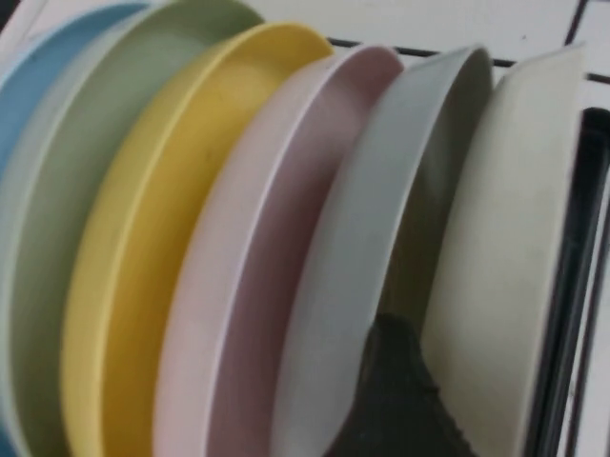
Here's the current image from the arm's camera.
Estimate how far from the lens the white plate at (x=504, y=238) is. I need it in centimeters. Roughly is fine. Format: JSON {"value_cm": 12}
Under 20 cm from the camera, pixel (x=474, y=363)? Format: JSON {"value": true}
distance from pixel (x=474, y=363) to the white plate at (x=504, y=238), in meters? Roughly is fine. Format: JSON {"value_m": 0.03}
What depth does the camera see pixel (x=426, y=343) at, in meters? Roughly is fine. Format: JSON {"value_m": 0.12}
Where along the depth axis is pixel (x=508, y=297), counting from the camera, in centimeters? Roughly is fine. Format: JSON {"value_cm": 11}
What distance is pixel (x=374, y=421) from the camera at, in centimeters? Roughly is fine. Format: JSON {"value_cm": 7}
